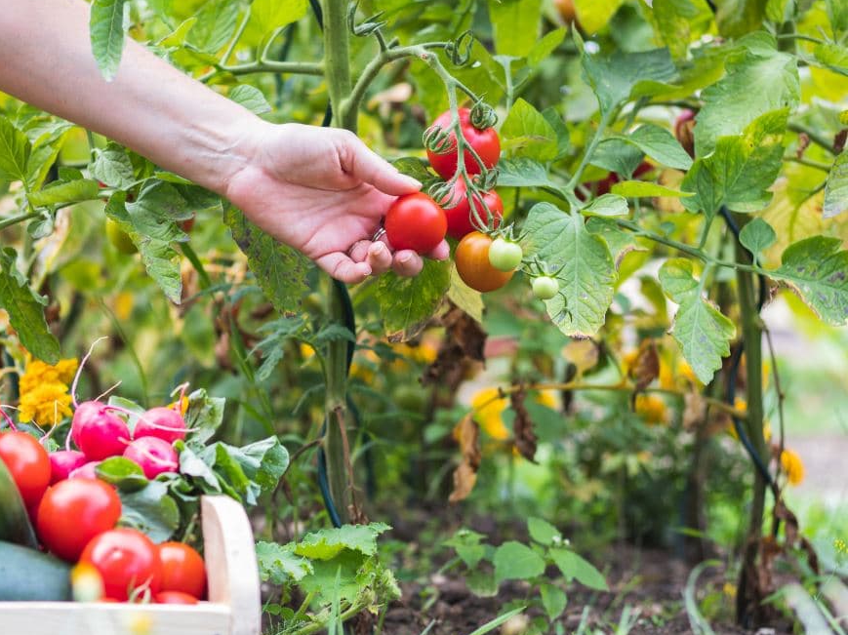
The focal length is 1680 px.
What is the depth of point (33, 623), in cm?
97.6
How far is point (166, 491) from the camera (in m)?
1.115
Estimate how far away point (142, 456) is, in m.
1.130
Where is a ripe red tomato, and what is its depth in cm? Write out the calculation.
Pixel: (76, 516)
Edge pixels: (47, 548), (107, 484)
Apparent span = sqrt((107 - 47)**2 + (548 - 484)**2) = 88 px
True span ~ 5.6 cm
Distance = focal length * true span / apparent span = 1680 * 5.6 / 88 = 106.9 cm
